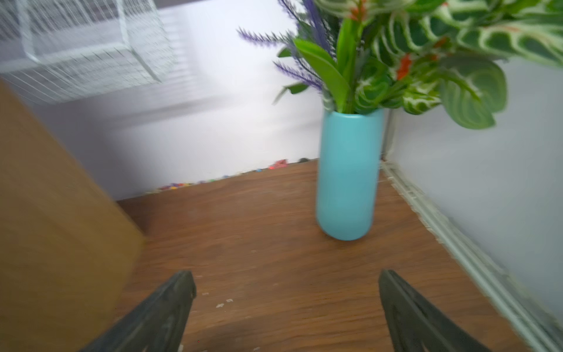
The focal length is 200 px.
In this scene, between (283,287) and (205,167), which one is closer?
(283,287)

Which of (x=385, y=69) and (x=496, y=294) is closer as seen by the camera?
(x=385, y=69)

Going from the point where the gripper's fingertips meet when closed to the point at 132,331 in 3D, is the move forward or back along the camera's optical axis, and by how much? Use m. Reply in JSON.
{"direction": "back", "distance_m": 0.031}

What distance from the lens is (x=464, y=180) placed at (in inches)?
14.20

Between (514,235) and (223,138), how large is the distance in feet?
1.86

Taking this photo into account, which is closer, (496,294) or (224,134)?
(496,294)

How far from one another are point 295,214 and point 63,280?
33.4 cm

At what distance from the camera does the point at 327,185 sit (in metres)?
0.32

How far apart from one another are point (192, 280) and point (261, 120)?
437mm

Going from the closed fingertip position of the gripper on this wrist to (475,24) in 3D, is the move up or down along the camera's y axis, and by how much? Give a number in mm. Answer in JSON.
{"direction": "up", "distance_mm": 134}

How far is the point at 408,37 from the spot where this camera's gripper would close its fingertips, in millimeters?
172

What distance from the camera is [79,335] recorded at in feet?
0.77

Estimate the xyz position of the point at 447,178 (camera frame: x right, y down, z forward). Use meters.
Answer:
(0.330, 0.013, 0.396)

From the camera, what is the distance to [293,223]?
392 mm

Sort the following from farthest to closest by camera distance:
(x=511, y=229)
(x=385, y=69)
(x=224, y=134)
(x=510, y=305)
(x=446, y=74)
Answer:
(x=224, y=134), (x=511, y=229), (x=510, y=305), (x=385, y=69), (x=446, y=74)

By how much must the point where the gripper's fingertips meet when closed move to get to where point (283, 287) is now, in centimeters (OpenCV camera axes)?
(0.2, 11.6, 21.0)

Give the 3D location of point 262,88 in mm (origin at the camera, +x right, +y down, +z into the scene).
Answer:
(-46, -181, 458)

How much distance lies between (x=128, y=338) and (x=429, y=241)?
0.41 m

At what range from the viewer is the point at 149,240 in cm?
40.6

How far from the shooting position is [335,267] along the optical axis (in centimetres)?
31.9

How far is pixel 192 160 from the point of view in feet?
1.74

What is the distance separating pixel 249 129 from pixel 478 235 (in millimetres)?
501

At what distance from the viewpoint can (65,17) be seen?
1.093 ft

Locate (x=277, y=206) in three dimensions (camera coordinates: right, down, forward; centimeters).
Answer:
(-1.0, 7.0, 43.1)

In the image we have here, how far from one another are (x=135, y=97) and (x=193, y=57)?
156 mm

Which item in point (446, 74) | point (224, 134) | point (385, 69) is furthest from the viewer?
point (224, 134)

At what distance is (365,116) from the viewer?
23.1cm
